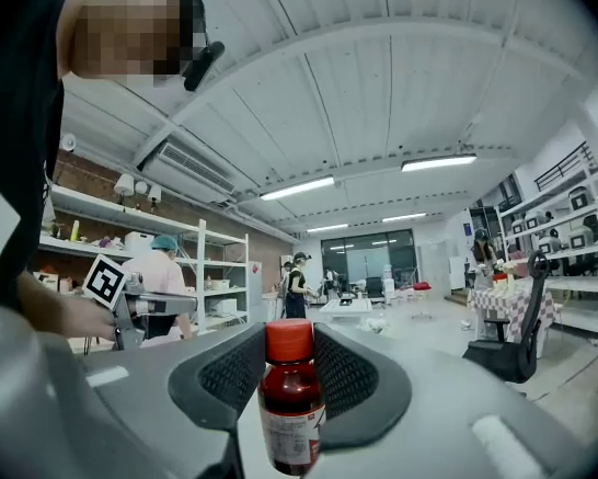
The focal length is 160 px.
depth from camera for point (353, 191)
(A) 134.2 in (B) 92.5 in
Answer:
A
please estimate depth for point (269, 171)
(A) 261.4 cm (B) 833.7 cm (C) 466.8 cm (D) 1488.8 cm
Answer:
A
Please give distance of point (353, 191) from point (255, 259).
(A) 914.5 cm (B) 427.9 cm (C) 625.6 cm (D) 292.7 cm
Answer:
D
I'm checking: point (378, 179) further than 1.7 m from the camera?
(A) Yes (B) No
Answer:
A
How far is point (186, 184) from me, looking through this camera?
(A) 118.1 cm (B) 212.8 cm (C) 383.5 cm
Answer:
B
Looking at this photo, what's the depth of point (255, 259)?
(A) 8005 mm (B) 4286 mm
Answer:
B
